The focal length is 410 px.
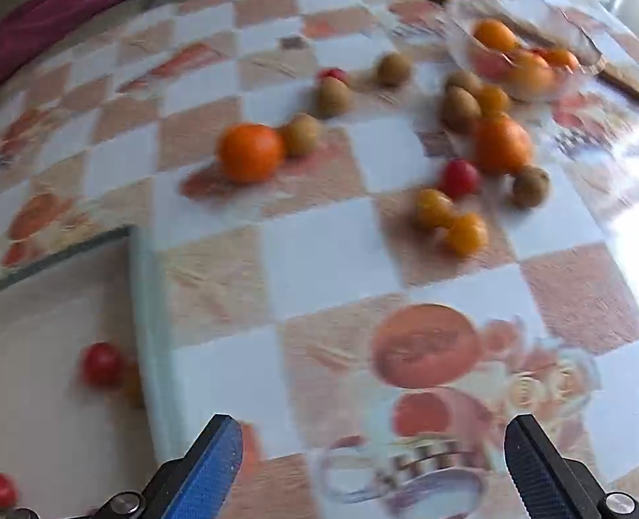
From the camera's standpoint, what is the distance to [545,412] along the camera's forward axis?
16.2 centimetres

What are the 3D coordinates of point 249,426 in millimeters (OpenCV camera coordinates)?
(-34, 76, 177)

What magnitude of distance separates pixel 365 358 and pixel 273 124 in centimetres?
17.5

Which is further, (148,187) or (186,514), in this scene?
(148,187)

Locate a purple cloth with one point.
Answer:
(50, 22)

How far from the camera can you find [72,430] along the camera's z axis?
0.587 ft

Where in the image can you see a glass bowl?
[523, 49]

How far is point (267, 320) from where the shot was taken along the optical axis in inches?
7.99

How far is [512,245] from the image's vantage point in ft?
0.687

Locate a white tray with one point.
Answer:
(4,388)

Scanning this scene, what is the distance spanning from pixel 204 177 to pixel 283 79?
0.109 m

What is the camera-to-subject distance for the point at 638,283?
189 millimetres

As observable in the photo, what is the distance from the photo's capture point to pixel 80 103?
33.8 centimetres

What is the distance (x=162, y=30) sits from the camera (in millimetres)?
380

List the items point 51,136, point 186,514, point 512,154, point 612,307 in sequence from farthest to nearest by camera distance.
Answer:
1. point 51,136
2. point 512,154
3. point 612,307
4. point 186,514

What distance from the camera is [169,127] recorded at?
0.291 metres

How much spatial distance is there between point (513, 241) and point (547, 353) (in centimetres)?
6.7

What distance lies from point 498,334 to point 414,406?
0.056m

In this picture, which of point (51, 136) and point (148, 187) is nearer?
point (148, 187)

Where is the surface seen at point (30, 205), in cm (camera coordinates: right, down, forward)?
(-23.8, -5.1, 27.5)
